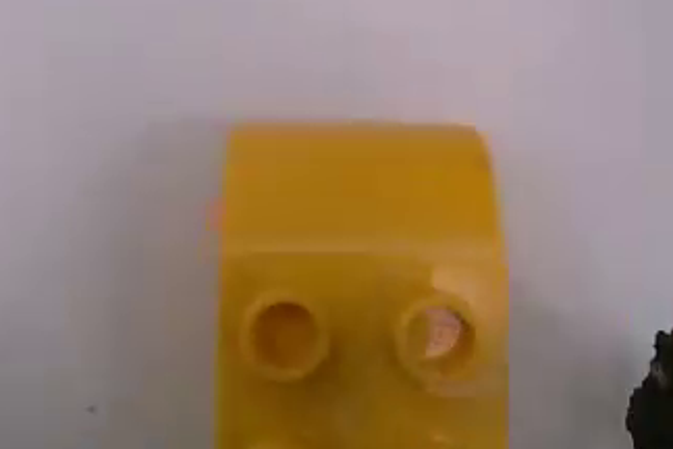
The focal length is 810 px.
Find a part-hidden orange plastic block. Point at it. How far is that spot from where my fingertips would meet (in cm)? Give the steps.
Where the fingertips would meet: at (231, 400), depth ≈ 9.5 cm
Part-hidden orange plastic block: at (364, 306), depth ≈ 8.7 cm
Ahead = object depth - fingertip depth = 8.7 - 9.5 = -0.8 cm
Right of the fingertips ≈ 1.4 cm
Down from the fingertips ≈ -1.3 cm
Straight-line distance = √(ahead² + right² + down²) = √((-0.8)² + 1.4² + (-1.3)²) = 2.1 cm
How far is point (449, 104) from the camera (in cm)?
11.0
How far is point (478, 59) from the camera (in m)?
0.110
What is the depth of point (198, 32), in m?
0.114
